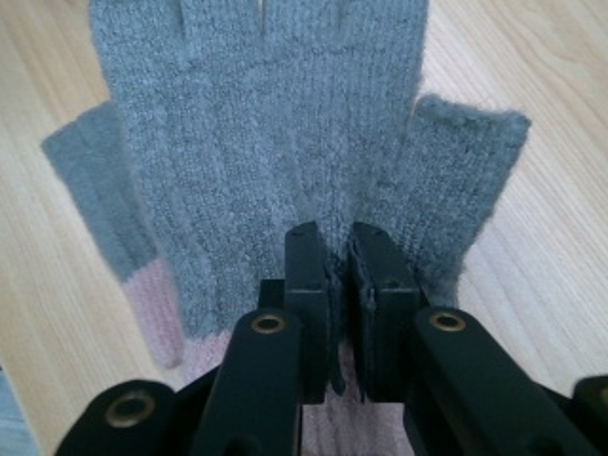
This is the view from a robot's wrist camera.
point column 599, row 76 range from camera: 0.23 metres
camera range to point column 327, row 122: 0.11 metres
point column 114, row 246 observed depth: 0.21 metres
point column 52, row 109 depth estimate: 0.23 metres
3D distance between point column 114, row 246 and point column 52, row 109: 0.09 metres
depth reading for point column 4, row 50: 0.24 metres
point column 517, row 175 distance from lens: 0.22 metres
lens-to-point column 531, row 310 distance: 0.21 metres
